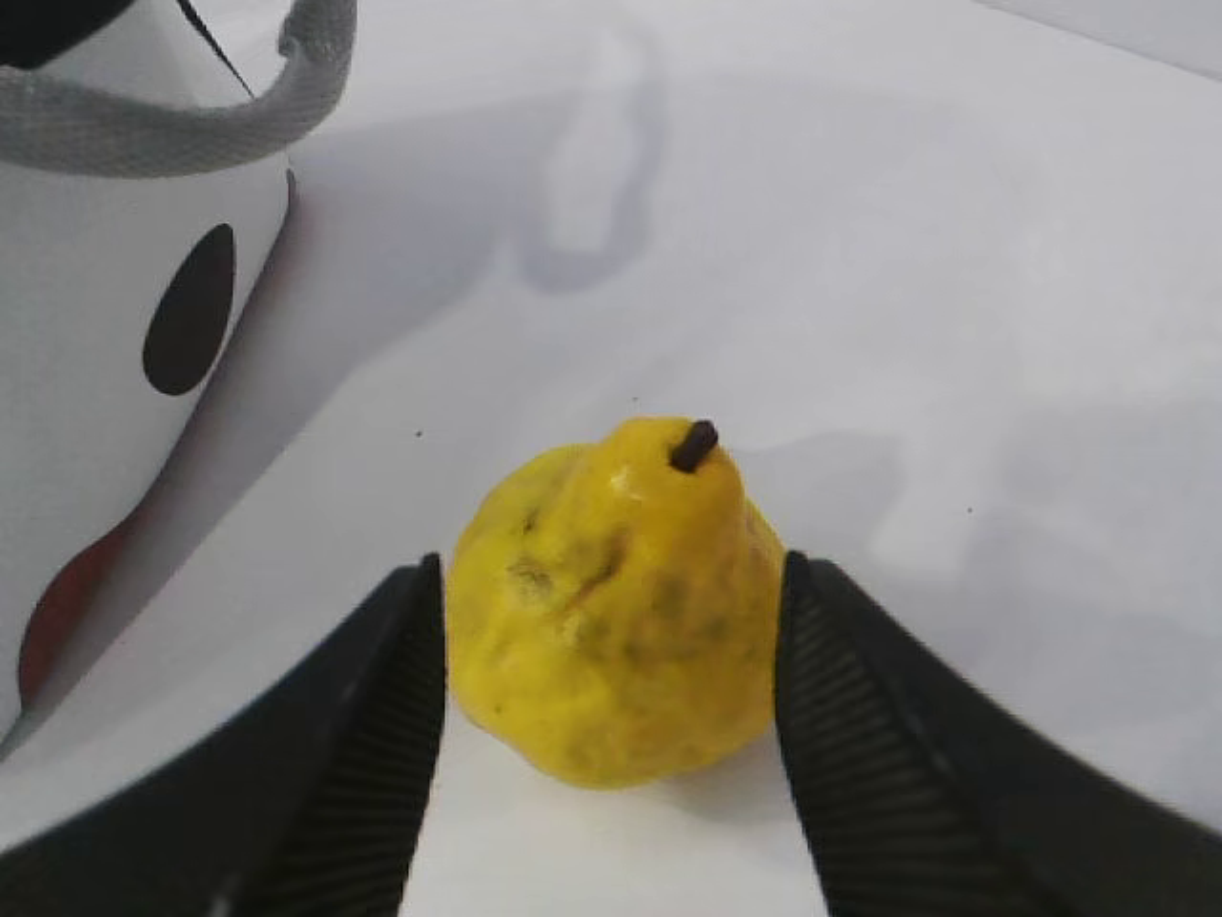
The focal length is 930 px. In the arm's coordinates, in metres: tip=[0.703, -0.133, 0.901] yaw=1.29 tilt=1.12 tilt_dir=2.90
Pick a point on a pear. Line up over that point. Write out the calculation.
Pear: pixel (615, 602)
Where the gripper would land: (625, 763)
Error right in the image ≈ 0.000 m
Error up in the image ≈ 0.018 m
Image right, in the arm's axes = (cos(yaw), sin(yaw)) = (cos(1.29), sin(1.29)) = (0.277, 0.961)
Image up, in the arm's axes = (-sin(yaw), cos(yaw)) = (-0.961, 0.277)
Move = error right · image right + error up · image up = 0.000 · (0.277, 0.961) + 0.018 · (-0.961, 0.277) = (-0.017, 0.005) m
Target = tip + move = (0.703, -0.133) + (-0.017, 0.005) = (0.686, -0.128) m
Distance to move = √((-0.017)² + 0.005²) = 0.018 m
Lined up before the move (within 0.02 m)? 0.018 < 0.02, so yes
